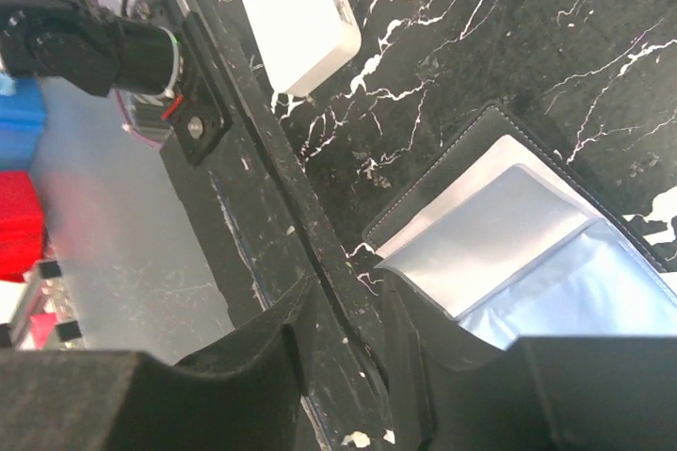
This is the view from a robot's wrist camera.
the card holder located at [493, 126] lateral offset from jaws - 0.066 m to the right
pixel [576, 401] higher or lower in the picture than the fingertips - lower
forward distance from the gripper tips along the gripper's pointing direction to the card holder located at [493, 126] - 0.073 m
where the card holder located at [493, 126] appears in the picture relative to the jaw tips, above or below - above
